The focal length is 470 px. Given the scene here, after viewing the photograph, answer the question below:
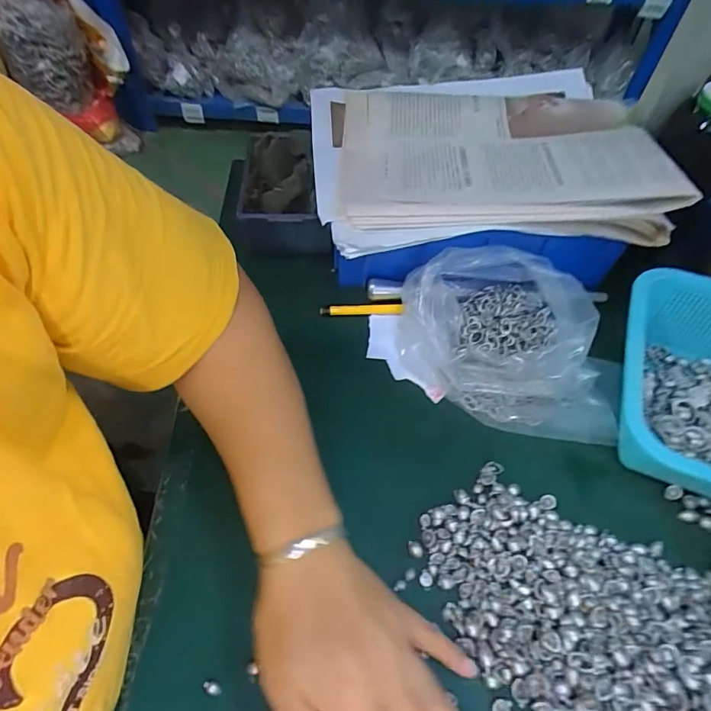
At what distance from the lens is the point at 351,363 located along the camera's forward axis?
43.7 centimetres

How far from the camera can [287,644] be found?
0.25 meters

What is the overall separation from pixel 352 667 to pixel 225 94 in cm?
274.5

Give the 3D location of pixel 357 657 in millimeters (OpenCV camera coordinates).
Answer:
(1, 161, 248)

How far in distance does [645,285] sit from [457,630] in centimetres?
31.2

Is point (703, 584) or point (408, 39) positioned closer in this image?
point (703, 584)

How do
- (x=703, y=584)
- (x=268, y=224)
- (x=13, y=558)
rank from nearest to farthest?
(x=13, y=558), (x=703, y=584), (x=268, y=224)

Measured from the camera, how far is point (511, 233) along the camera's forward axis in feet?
1.28

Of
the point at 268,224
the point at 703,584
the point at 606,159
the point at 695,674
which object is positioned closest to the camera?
the point at 695,674

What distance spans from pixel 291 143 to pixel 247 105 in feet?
6.70

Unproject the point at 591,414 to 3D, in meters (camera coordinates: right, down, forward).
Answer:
(0.200, 0.050, 0.397)

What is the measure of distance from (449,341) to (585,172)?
0.18 meters

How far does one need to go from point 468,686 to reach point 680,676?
124 millimetres

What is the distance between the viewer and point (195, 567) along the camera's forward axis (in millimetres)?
326

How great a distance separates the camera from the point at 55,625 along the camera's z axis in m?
0.19

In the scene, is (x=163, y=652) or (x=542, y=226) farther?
(x=542, y=226)

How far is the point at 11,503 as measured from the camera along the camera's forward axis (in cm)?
17.2

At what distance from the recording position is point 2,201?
16.3 centimetres

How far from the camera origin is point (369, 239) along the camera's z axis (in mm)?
379

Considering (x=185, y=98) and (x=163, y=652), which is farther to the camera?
(x=185, y=98)

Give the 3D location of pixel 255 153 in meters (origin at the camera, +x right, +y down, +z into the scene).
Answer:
(-0.115, -0.232, 0.537)

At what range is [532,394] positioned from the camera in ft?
1.27

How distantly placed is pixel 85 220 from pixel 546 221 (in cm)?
33.0
